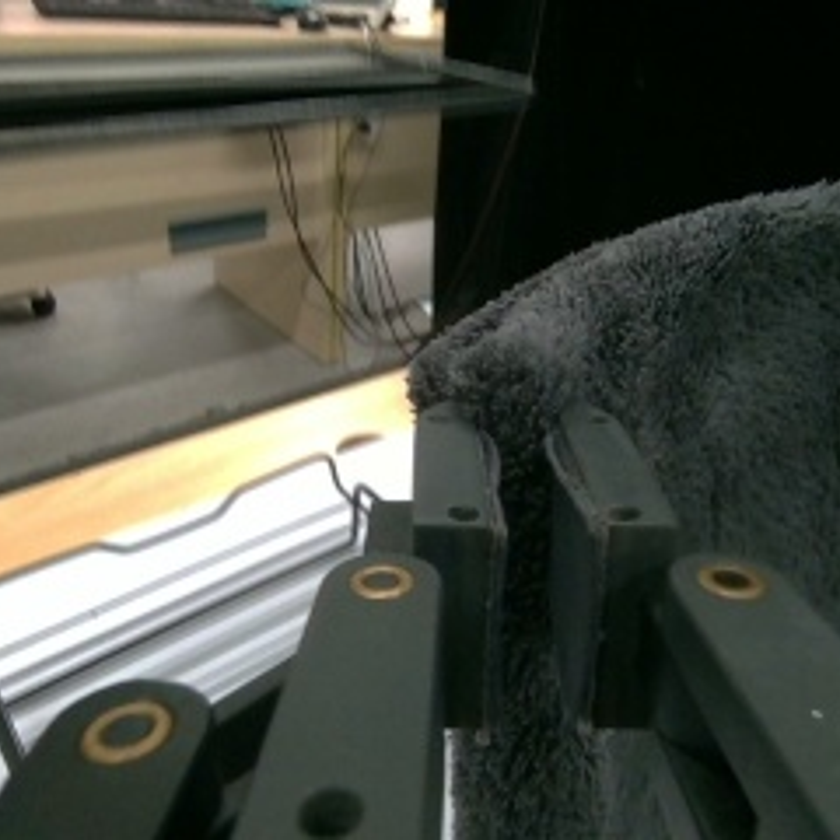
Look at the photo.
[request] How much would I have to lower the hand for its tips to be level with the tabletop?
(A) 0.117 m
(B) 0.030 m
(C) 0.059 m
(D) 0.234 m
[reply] (D)
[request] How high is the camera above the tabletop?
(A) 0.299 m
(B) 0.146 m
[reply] (A)
